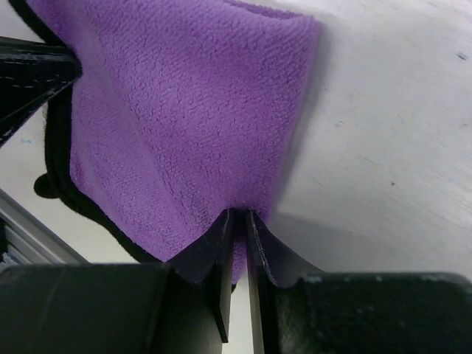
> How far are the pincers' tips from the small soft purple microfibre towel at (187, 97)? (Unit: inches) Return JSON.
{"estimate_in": 2.5}
